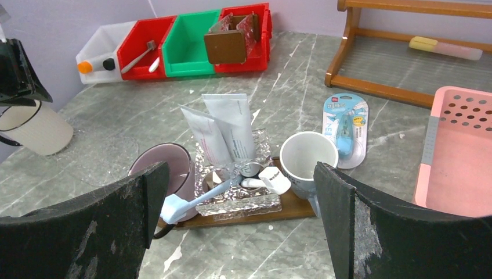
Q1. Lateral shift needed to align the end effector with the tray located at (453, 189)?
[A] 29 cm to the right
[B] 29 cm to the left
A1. [A]

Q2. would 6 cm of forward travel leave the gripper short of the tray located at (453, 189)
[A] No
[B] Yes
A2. [B]

